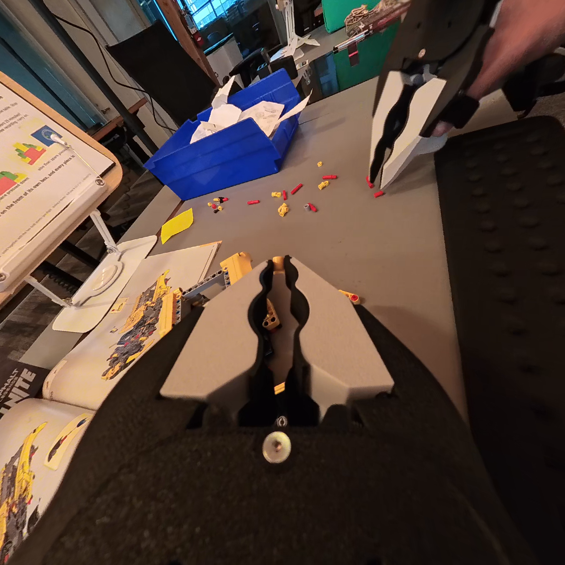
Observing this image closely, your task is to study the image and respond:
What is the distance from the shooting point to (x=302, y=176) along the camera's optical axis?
0.398 metres

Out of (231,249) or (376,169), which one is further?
(231,249)

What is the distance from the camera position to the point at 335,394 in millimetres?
66

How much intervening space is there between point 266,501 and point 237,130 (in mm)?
449

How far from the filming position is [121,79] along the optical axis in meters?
3.752

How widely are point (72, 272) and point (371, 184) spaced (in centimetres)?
332.6

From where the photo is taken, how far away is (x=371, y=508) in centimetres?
4.2

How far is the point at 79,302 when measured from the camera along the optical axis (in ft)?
1.512

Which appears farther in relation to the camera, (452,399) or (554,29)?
(554,29)

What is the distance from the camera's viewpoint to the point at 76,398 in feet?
0.921

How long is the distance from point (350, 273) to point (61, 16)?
18.360ft

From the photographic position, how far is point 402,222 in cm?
25.2

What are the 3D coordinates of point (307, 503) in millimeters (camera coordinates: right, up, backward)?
(4, -40, -42)

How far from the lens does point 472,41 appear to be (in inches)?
7.00

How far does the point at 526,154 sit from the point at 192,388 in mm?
319

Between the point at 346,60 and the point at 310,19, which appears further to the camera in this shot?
the point at 310,19

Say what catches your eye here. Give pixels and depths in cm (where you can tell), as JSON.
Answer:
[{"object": "open manual", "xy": [146, 305], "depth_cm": 36.3}, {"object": "blue bin", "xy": [226, 153], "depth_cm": 42.5}, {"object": "yellow note", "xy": [177, 225], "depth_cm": 49.2}, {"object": "black mat", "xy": [501, 244], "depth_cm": 17.5}, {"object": "grey table", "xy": [351, 238], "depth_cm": 26.9}, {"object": "small yellow beam", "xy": [351, 296]}]

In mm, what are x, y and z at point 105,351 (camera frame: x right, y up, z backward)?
(-233, -91, -312)
